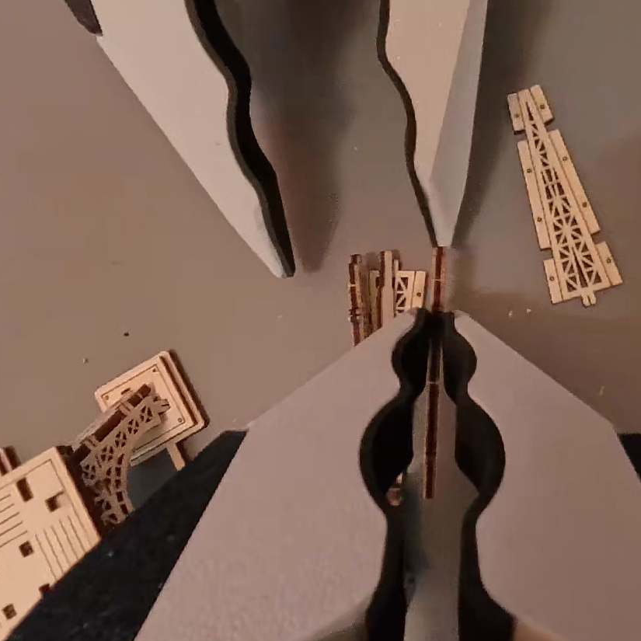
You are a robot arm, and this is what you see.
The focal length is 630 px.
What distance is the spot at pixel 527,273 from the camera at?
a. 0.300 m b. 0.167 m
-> b.
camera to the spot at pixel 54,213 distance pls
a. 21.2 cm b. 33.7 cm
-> a.
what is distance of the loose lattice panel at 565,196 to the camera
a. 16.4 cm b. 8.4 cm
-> a.
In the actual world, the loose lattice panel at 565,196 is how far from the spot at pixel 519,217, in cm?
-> 1.3 cm
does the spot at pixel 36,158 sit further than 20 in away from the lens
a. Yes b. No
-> b.
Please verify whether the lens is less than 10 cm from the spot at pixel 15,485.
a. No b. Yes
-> a.
